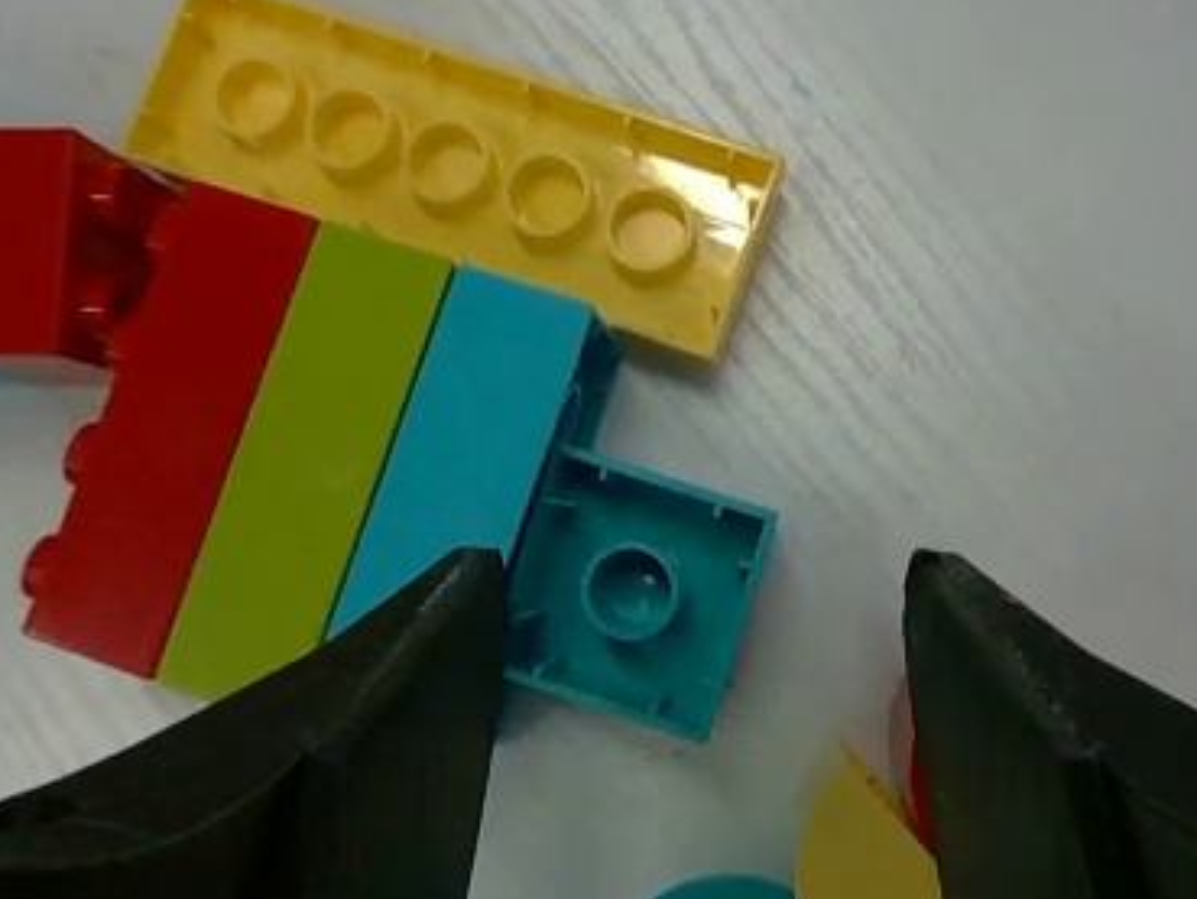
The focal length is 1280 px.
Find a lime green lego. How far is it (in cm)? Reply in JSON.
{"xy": [326, 420], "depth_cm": 16.1}
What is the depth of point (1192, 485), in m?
0.186
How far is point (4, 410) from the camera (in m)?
0.198
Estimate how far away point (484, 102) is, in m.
0.192
